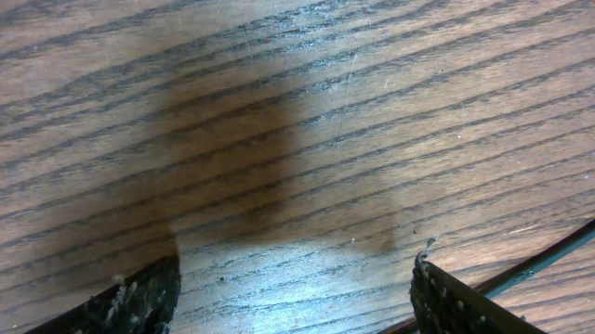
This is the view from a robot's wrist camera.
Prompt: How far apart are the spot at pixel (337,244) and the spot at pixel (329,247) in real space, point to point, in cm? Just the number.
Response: 0.3

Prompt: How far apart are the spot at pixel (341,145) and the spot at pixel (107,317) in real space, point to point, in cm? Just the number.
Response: 7.4

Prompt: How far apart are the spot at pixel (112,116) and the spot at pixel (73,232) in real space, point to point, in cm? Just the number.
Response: 3.7

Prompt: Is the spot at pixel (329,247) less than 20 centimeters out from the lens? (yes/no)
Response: yes

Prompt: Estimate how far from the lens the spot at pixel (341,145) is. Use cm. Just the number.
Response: 9.6

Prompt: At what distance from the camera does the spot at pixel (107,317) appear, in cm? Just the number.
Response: 6.1

